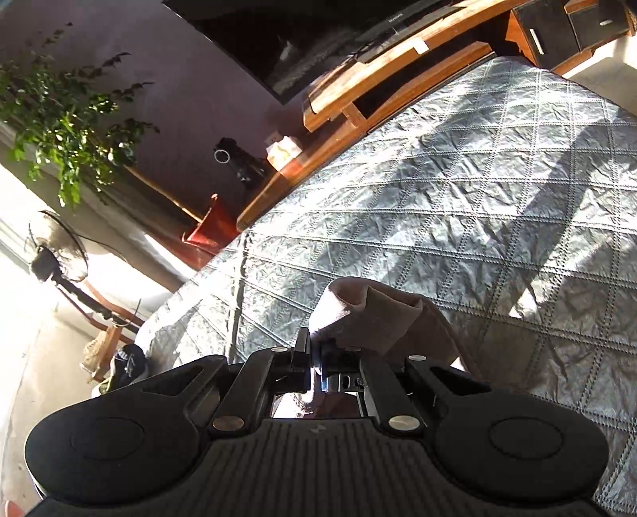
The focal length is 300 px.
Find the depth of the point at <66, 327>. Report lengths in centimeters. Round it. 185 cm
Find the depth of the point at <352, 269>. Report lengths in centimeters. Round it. 35 cm
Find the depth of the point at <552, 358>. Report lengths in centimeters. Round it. 15 cm
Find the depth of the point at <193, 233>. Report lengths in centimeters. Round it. 113 cm
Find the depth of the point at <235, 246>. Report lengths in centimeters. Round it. 61 cm
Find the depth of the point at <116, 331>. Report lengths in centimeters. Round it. 132 cm
